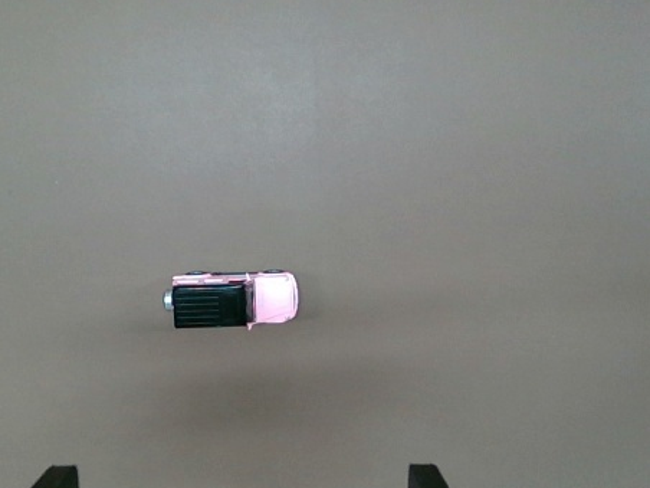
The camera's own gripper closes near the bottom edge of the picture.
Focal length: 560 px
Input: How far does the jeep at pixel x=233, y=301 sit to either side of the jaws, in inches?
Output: left: 1.4 inches
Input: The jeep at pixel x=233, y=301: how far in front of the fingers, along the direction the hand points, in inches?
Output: 14.7 inches
